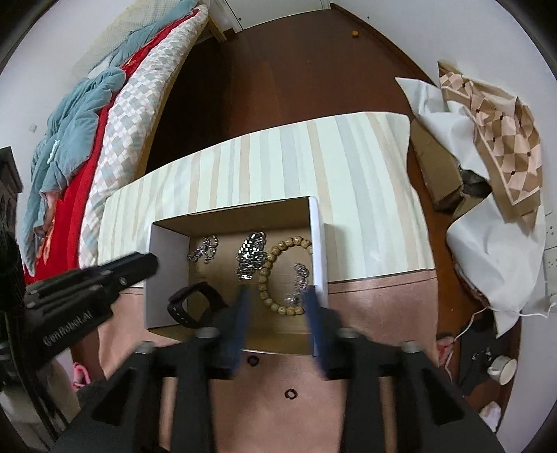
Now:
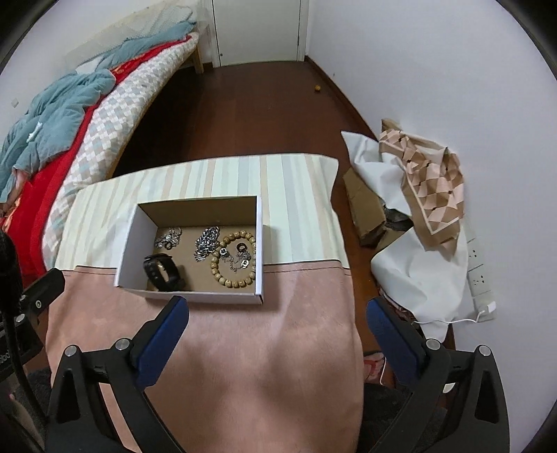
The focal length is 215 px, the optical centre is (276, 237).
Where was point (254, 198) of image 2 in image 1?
[305, 198]
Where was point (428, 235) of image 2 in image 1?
[508, 204]
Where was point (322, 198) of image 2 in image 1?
[400, 175]
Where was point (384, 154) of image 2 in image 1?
[449, 103]
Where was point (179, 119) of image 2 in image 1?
[212, 91]
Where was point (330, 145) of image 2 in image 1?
[387, 95]
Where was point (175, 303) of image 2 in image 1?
on the gripper
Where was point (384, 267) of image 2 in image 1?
[461, 239]
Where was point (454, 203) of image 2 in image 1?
[534, 168]
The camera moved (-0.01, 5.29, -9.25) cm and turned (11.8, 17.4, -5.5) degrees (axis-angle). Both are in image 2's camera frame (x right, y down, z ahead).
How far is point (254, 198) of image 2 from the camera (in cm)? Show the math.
Match in image 1: (305, 198)
Lens distortion: small
Without the rotation = (305, 198) rotated by (-11.8, -17.4, 5.5) degrees = (241, 243)
Disparity in y = 243 - 198 = 45 px
Pixels from centre = 243 - 237 = 6 px
Depth = (focal length * move down - pixels from centre * move ahead) / disparity = (215 * 5.29 - 6 * (-9.25)) / 45 = (1137.35 - (-55.5)) / 45 = 1192.85 / 45 = 26.5 cm
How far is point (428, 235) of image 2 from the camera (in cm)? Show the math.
Match in image 1: (508, 204)
Lens distortion: too large to triangulate
Depth by eye ~ 53.4 cm
